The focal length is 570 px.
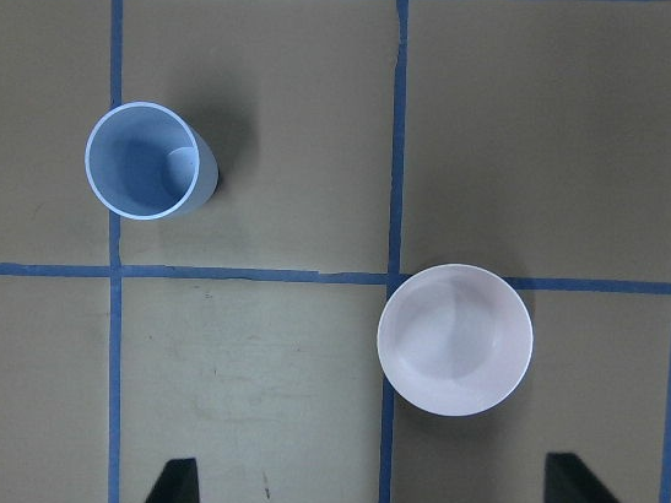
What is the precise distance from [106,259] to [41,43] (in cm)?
18.9

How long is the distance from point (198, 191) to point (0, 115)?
20.5cm

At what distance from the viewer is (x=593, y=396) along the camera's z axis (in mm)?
483

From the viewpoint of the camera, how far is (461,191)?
1.560ft

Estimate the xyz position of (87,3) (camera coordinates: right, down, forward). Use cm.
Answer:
(-20.6, -20.7, 47.3)

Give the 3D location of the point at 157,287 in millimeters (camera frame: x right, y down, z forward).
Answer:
(-153, 31, 487)

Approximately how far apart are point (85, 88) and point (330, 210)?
0.231 metres

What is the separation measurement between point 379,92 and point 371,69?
0.79 inches

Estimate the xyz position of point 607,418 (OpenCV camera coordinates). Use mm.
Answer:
(231, 142, 484)

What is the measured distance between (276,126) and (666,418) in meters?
0.411

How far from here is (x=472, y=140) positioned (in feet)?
1.551

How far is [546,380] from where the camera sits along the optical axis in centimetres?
48.3

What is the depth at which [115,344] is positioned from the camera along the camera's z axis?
0.491 meters

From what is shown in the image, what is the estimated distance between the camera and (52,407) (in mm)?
495

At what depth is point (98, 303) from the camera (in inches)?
19.25

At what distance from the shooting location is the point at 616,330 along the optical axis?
0.479 metres

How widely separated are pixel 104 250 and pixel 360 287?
8.73 inches

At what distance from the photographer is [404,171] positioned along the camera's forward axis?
476mm
